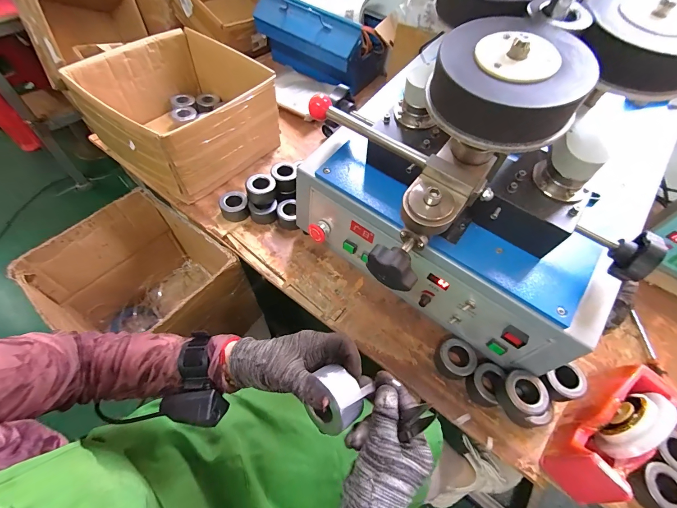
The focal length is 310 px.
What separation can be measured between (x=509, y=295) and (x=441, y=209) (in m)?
0.190

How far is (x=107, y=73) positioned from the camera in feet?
2.184

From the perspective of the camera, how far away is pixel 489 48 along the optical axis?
0.273 metres

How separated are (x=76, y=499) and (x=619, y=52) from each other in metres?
0.625

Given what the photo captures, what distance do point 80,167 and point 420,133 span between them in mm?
1734

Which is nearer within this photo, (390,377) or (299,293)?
(390,377)

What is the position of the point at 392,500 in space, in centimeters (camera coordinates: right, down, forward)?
(4.6, 20.8, 25.8)

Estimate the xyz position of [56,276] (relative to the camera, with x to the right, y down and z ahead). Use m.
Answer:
(-0.590, 0.047, 0.637)

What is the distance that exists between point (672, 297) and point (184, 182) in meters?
1.042

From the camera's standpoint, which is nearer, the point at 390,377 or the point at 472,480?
the point at 390,377

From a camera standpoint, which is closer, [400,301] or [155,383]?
[155,383]

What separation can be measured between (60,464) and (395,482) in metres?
0.276

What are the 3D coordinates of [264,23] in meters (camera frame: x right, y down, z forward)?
(-0.225, -0.700, 0.926)

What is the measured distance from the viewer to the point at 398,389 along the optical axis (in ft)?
1.018

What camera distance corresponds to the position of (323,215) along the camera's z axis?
0.573 meters

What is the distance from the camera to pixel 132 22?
1.187m

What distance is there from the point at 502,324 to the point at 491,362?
0.323 feet

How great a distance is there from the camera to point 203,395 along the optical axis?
12.90 inches

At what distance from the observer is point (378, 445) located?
0.898ft

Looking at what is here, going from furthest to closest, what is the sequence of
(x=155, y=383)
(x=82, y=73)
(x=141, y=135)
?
1. (x=82, y=73)
2. (x=141, y=135)
3. (x=155, y=383)

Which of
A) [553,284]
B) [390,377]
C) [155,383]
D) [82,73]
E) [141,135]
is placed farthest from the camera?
[82,73]

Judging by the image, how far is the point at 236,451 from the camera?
0.412 m

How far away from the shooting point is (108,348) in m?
0.345
